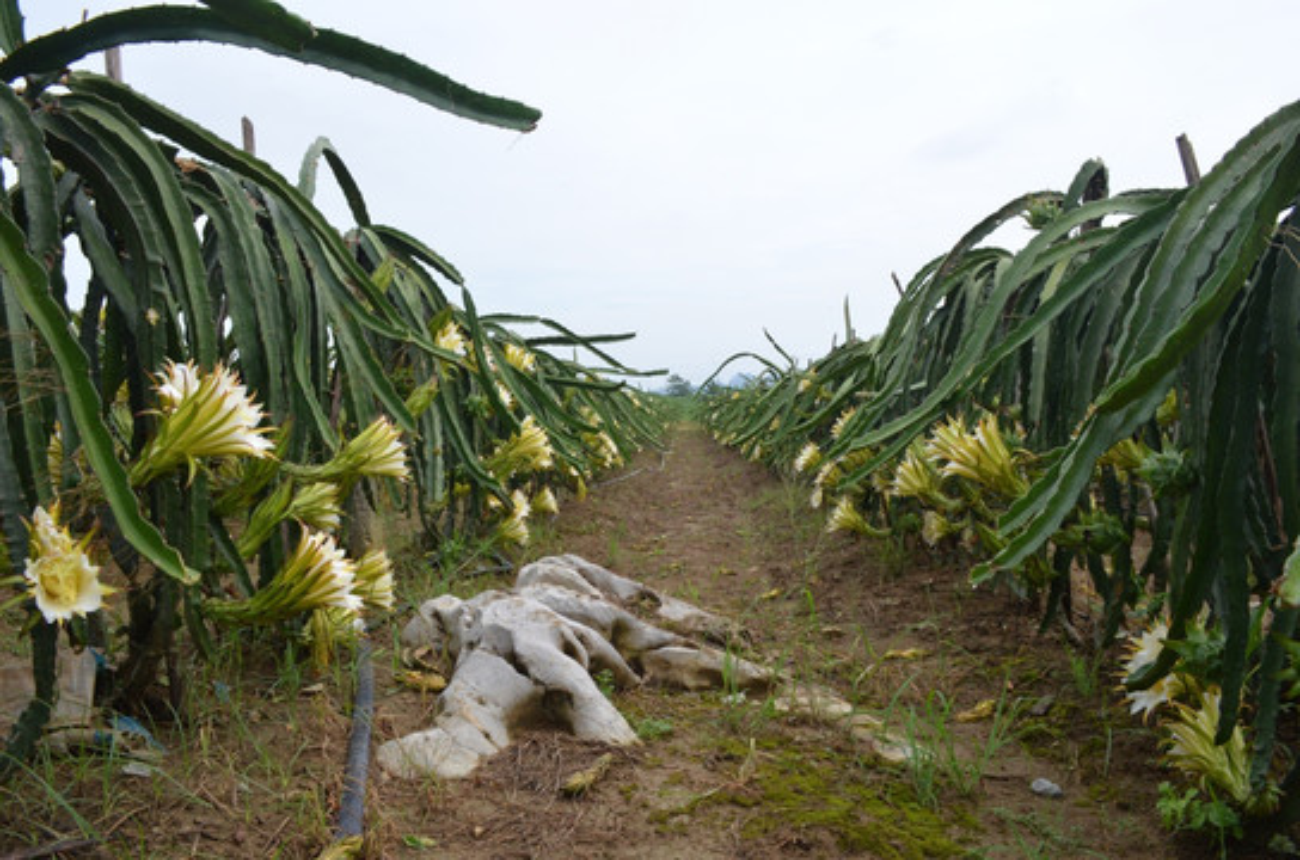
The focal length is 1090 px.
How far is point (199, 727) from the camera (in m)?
2.719
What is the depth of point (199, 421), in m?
2.194
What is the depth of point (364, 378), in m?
3.034
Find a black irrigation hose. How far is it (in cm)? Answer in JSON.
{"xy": [359, 746], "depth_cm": 269.9}
